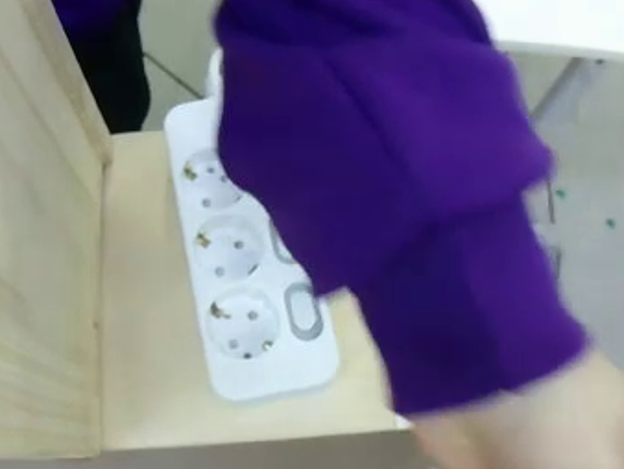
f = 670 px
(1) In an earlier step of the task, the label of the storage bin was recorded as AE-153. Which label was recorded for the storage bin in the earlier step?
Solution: AE-153
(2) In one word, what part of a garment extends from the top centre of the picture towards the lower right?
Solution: Sleeve
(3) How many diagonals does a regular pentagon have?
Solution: Five diagonals
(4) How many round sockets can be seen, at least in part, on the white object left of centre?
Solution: Three sockets
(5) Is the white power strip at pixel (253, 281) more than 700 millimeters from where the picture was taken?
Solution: No
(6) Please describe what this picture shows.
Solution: A blurred arm in purple clothing reaches across a white power strip resting on a pale wooden surface, with a wooden panel on the left and part of a white surface at the upper right.
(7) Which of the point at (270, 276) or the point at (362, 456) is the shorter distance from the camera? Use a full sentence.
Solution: Looking at the point at (270, 276) and the point at (362, 456), what sits nearer the lens is the point at (270, 276).
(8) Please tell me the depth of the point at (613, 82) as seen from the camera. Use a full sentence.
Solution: Looking through the camera, the point at (613, 82) is about 1647 millimeters away.
